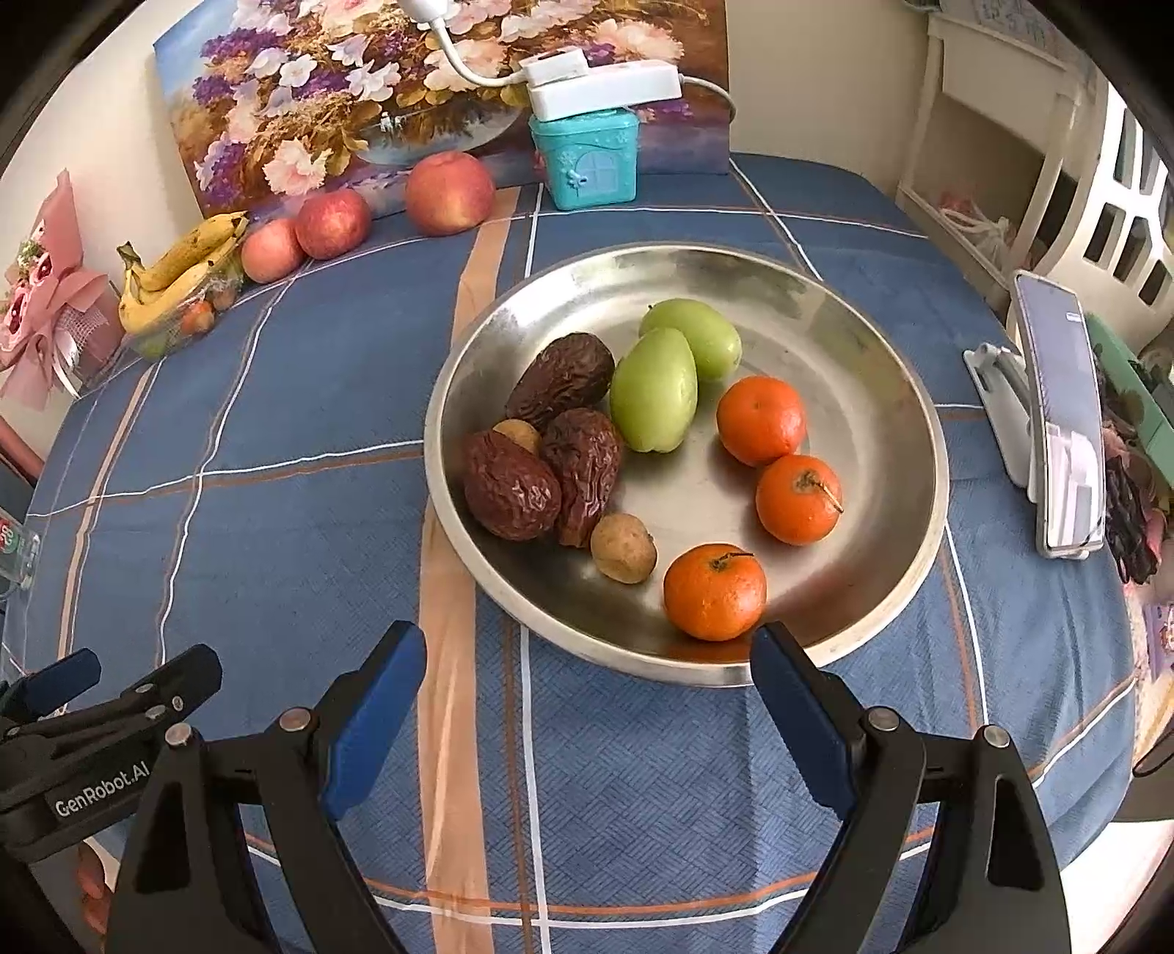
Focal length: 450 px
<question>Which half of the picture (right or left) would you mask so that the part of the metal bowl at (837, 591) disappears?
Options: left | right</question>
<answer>right</answer>
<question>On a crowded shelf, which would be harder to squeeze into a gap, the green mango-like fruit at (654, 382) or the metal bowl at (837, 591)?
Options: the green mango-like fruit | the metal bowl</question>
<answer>the metal bowl</answer>
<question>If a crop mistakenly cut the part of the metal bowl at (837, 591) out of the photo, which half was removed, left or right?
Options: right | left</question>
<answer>right</answer>
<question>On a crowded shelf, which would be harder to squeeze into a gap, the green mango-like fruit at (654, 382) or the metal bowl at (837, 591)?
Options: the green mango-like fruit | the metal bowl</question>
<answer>the metal bowl</answer>
